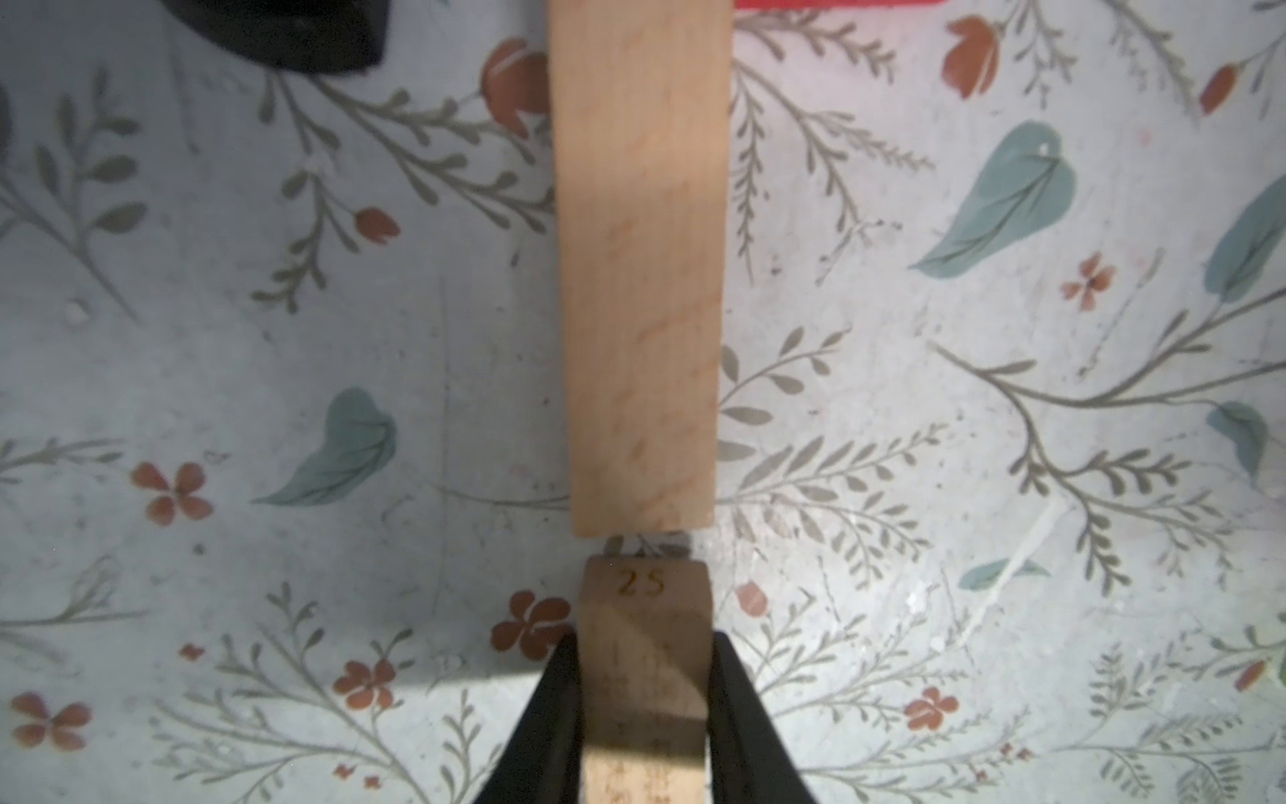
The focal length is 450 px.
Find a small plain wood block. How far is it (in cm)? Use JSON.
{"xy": [640, 57], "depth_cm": 5.9}
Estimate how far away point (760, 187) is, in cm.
7.8
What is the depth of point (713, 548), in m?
0.10
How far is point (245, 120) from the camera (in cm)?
6.6
